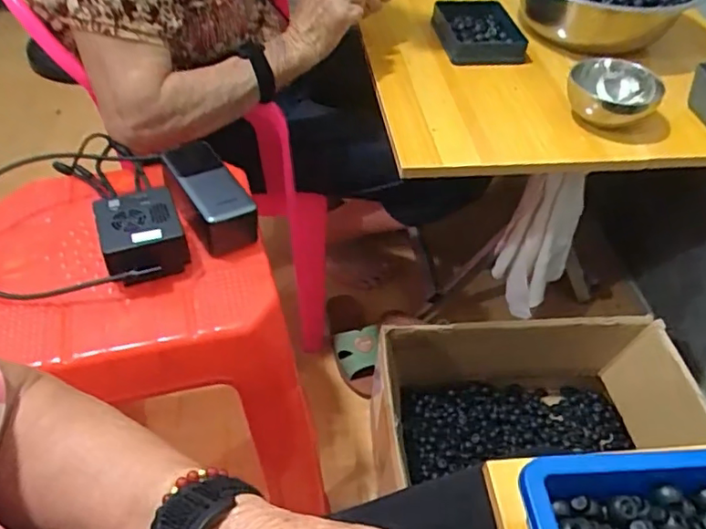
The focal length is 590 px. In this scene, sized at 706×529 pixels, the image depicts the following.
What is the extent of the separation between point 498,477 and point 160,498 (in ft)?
0.797

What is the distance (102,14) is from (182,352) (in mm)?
373

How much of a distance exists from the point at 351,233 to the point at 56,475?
2.496 ft

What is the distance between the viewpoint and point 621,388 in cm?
98.9

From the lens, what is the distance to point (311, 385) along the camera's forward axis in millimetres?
1085

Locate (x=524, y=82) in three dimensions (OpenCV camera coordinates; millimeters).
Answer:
(232, -246, 793)

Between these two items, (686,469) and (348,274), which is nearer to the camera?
(686,469)

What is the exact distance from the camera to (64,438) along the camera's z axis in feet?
1.057

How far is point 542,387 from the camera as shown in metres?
1.039

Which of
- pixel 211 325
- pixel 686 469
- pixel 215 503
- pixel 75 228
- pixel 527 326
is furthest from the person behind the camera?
pixel 527 326

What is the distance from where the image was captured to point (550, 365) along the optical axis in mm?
975

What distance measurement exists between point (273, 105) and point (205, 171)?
19.4 cm

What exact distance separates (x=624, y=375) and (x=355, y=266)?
56.1 centimetres

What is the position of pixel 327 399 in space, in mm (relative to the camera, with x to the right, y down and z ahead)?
(-47, 244, 1058)

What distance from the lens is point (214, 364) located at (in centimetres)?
55.9

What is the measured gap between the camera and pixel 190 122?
663 millimetres

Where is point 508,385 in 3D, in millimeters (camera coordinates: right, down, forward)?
(273, 212, 1031)

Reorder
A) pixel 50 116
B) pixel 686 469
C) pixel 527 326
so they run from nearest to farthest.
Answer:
pixel 686 469 < pixel 527 326 < pixel 50 116

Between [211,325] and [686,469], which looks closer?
[686,469]

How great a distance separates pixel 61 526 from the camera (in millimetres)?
311

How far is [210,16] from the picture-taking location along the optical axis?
73.2 cm

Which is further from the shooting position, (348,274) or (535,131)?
(348,274)

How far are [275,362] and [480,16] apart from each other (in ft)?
2.084
